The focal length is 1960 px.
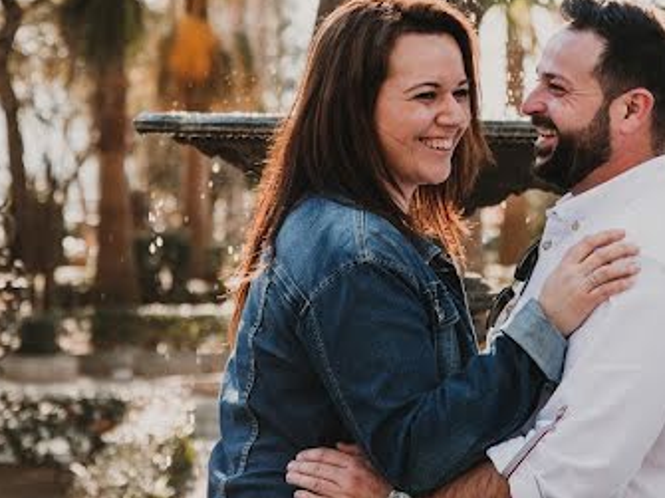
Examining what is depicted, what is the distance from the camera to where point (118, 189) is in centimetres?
2433

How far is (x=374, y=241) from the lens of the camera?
3088mm

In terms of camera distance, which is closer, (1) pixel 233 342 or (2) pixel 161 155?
(1) pixel 233 342

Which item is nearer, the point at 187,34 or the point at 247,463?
the point at 247,463

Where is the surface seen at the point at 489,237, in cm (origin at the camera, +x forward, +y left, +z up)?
(2835, -227, 17)

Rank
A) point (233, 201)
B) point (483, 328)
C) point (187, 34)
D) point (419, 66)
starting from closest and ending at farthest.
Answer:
point (419, 66) < point (483, 328) < point (187, 34) < point (233, 201)

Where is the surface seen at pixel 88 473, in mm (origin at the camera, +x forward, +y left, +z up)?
(10585, 1291, -1184)

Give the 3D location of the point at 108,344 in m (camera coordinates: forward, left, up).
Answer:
(21.70, 2.45, -1.03)

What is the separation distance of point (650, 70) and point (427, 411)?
678mm

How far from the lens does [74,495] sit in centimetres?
1018

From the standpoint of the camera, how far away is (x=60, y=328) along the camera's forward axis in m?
23.2

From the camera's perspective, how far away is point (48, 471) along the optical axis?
1368 centimetres

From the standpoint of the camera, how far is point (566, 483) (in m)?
2.96

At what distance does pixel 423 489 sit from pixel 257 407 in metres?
0.32

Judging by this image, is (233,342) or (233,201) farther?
(233,201)

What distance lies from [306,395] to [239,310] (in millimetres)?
321

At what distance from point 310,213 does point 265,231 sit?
18 cm

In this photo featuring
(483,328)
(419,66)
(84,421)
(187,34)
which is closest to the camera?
(419,66)

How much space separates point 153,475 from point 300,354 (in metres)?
6.17

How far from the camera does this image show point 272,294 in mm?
3155

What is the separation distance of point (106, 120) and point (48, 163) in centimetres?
261

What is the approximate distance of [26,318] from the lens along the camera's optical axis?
20661mm

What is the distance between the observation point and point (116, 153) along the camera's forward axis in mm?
24123
